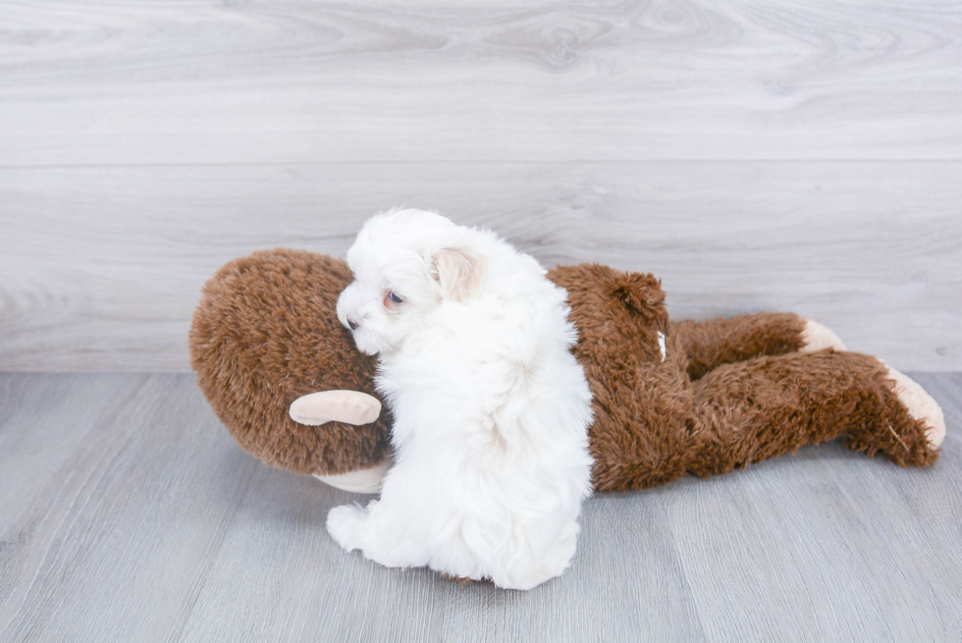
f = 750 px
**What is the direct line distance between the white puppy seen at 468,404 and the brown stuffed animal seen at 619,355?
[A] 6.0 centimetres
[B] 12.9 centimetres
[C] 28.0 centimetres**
[B]

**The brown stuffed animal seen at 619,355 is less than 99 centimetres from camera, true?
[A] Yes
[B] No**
[A]

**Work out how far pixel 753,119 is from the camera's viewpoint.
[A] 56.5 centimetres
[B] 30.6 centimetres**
[A]

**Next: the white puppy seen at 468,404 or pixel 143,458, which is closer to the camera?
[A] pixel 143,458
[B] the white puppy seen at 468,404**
[B]

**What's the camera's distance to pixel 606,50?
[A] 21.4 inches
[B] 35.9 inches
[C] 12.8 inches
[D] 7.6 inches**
[A]

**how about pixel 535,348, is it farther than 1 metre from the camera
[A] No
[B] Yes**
[A]

